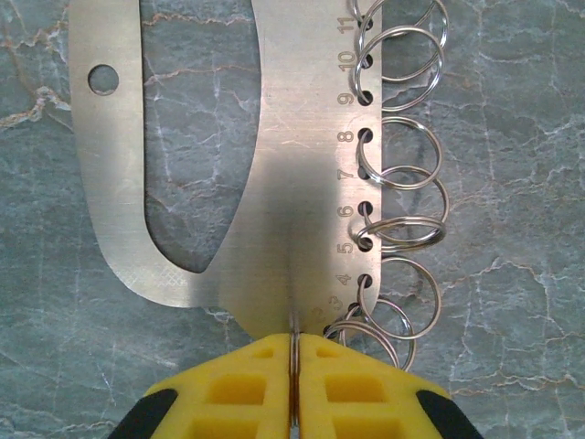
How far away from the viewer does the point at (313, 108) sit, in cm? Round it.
The point at (313, 108) sits about 10 centimetres away.
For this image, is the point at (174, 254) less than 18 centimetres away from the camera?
Yes
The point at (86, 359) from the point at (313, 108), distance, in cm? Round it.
Approximately 10 centimetres.
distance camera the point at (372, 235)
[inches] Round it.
Its depth is about 4 inches.
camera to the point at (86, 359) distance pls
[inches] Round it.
Maybe 4 inches.
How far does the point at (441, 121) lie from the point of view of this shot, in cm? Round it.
Roughly 10 centimetres.
